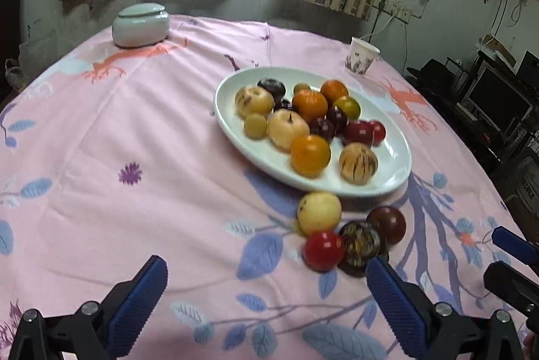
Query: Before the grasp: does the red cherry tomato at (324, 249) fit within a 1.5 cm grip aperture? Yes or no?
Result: no
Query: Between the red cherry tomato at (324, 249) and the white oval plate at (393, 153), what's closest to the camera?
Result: the red cherry tomato
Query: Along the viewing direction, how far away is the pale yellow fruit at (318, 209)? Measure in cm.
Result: 18.7 cm
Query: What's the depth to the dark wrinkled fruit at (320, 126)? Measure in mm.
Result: 276 mm
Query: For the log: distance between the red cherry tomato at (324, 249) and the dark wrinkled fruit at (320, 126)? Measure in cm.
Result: 16.0 cm
